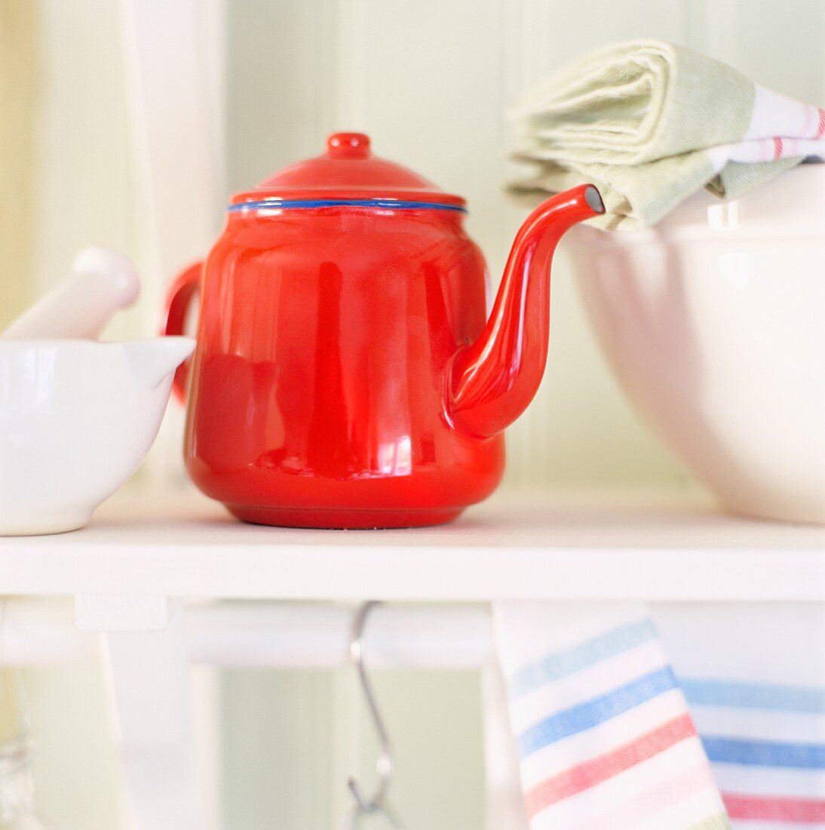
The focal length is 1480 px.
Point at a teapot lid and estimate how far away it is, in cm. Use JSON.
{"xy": [348, 181], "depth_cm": 73.1}
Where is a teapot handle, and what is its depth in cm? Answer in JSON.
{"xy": [178, 318], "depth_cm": 81.9}
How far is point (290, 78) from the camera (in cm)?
99.5
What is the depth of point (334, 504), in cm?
70.9
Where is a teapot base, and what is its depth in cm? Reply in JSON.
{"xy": [343, 517], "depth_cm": 71.8}
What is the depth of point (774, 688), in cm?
76.1
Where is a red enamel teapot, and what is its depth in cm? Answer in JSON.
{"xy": [360, 345], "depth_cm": 70.9}
